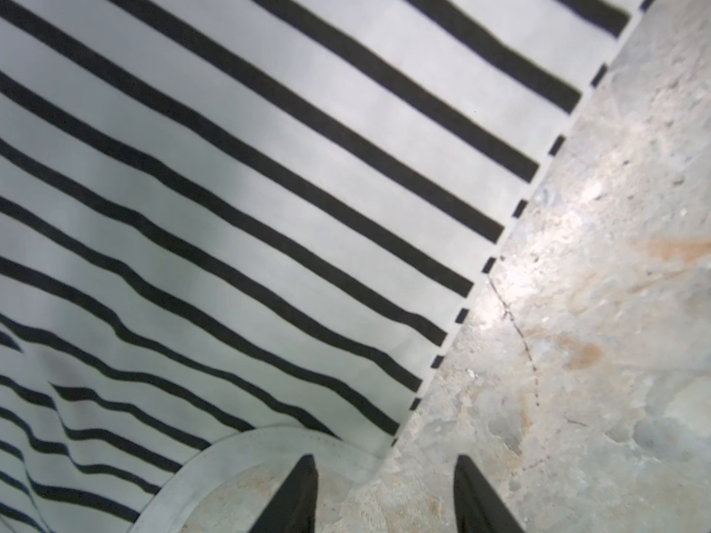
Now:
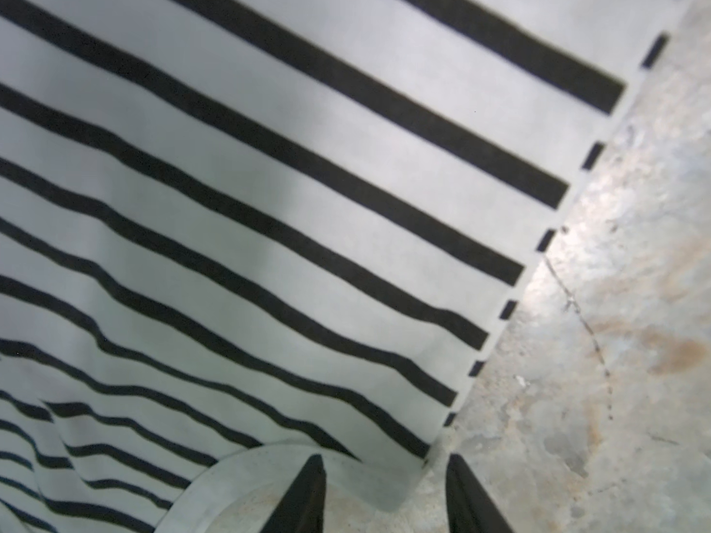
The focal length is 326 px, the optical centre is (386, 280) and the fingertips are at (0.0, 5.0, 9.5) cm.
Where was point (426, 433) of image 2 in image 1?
[397, 416]
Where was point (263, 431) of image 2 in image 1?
[257, 415]
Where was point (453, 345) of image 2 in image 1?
[420, 342]
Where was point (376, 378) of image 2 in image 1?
[358, 368]
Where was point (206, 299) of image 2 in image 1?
[219, 297]
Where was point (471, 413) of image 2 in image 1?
[432, 400]
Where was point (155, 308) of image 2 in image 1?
[176, 304]
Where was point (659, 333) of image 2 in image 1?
[569, 338]
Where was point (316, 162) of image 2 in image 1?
[319, 194]
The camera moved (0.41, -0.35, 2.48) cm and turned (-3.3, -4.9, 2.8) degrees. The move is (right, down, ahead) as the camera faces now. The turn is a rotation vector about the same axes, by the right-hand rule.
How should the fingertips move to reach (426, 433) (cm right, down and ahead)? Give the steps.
In image 1: (397, 416)
Lens distortion: small
Without the rotation = (397, 416) rotated by (3.3, 4.9, -2.8) degrees = (431, 394)
Shift in y = 394 - 433 = -39 px
Pixels from centre = 394 - 280 = 114 px
Depth = (focal length · move down - pixels from centre · move ahead) / shift = (326 · (-0.35) - 114 · 2.48) / (-39) = (-114.1 - 282.72) / (-39) = -396.82 / (-39) = 10.2 cm
Right of the camera ≈ 1.2 cm
Down from the camera ≈ 4.5 cm
From the fingertips = (right, down, depth) - fingertips = (1.2, 4.5, 10.2) - (0.0, 5.0, 9.5) = (1.2, -0.5, 0.7) cm
Between the fingers? maybe
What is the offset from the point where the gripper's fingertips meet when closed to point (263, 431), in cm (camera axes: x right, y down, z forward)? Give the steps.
In image 1: (257, 415)
Lens distortion: small
Without the rotation = (257, 415) rotated by (3.3, 4.9, -2.8) degrees = (297, 395)
Shift in y = 395 - 431 = -36 px
Pixels from centre = 395 - 280 = 115 px
Depth = (focal length · move down - pixels from centre · move ahead) / shift = (326 · (-0.35) - 115 · 2.48) / (-36) = (-114.1 - 285.2) / (-36) = -399.3 / (-36) = 11.1 cm
Right of the camera ≈ -4.2 cm
Down from the camera ≈ 4.8 cm
From the fingertips = (right, down, depth) - fingertips = (-4.2, 4.8, 11.1) - (0.0, 5.0, 9.5) = (-4.2, -0.2, 1.6) cm
Between the fingers? no
